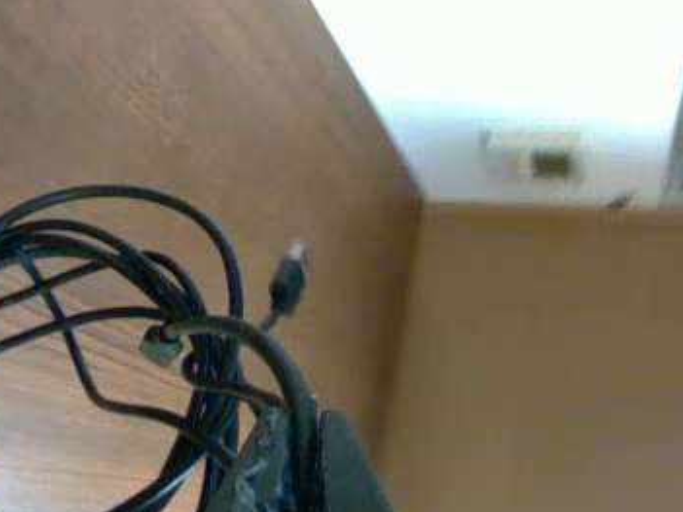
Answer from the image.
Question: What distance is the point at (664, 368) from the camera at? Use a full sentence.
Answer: The image puts the point at (664, 368) at a depth of 0.883 m.

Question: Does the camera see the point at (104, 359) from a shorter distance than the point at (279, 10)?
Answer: Yes.

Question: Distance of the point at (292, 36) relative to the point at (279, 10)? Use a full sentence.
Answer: A string stretched from the point at (279, 10) to the point at (292, 36) would measure 0.034 m.

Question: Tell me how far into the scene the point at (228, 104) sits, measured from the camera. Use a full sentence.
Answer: The camera sees the point at (228, 104) at a depth of 0.536 m.

